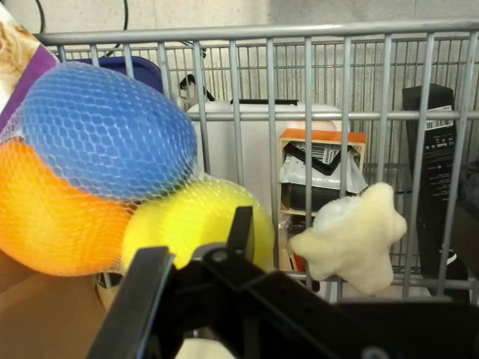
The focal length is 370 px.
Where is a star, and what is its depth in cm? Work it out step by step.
Location: (359, 244)
Endpoints: (308, 266), (406, 226)
Size in pixels = √((406 − 308)² + (266 − 226)²) = 106 px
True size ≈ 5.8 cm
Distance = focal length × true size ÷ size in pixels = 370 × 5.8 ÷ 106 = 20.2 cm
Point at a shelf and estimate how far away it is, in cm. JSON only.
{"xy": [319, 32], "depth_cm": 18.5}
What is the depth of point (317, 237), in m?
0.189
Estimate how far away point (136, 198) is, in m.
0.174
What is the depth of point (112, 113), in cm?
16.0
